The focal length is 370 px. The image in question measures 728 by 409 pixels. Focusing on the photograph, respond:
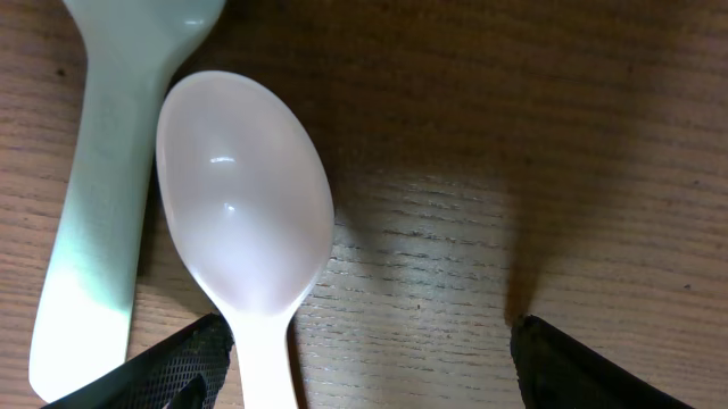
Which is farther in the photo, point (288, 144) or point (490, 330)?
point (490, 330)

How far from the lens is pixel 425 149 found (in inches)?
2.92

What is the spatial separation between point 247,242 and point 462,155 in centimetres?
4.7

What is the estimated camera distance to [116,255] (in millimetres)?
81

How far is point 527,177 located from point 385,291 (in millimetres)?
43

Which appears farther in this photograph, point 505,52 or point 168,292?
point 168,292

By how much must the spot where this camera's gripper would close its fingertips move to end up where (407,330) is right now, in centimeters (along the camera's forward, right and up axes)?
(0.5, 1.2, 0.0)

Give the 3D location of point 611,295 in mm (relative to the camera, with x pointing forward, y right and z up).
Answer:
(95, 64, -24)

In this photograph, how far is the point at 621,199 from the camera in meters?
0.08

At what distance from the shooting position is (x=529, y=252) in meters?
0.09

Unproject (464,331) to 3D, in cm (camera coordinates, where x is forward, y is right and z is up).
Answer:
(10.1, 2.7, -3.5)

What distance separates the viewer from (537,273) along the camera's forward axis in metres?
0.09

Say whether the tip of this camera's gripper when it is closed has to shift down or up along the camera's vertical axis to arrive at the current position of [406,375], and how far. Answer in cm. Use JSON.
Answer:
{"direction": "down", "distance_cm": 1.7}

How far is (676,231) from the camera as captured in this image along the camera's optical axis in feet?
0.28

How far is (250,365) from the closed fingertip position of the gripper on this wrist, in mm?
31

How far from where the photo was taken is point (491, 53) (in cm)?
6.5

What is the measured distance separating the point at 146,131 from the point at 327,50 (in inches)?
1.46

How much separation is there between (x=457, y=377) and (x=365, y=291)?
45 mm

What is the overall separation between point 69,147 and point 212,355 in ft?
0.18

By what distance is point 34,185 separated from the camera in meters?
0.08

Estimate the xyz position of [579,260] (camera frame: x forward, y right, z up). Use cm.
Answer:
(8.9, 5.2, -1.4)

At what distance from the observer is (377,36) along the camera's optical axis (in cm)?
6.4

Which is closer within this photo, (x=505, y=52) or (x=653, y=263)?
(x=505, y=52)

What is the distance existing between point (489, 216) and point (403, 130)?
29 mm

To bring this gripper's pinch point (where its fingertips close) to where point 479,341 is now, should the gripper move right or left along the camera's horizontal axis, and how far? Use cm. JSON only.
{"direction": "right", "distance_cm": 3.2}
